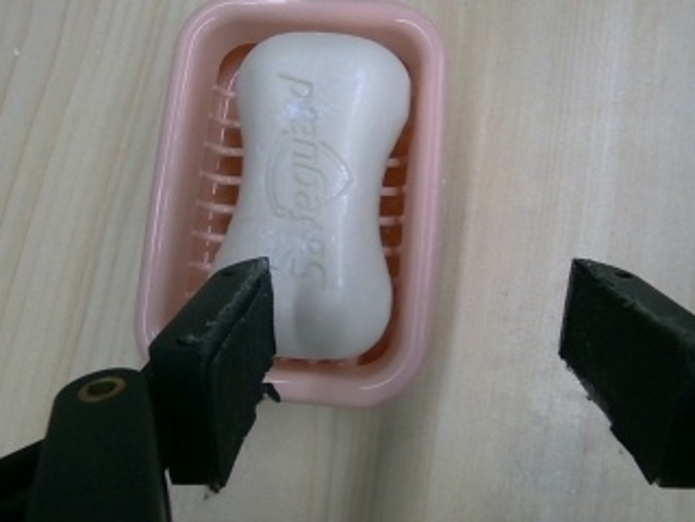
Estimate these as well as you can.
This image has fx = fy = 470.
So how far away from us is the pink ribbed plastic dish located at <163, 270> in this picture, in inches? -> Around 5.6in.
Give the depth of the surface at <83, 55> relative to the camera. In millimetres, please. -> Around 187mm.
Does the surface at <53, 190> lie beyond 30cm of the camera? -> Nope.
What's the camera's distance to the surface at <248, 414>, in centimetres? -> Around 8.2cm.
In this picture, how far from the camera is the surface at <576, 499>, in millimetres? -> Around 151mm.
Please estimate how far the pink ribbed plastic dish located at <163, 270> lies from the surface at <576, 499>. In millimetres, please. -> Around 151mm.
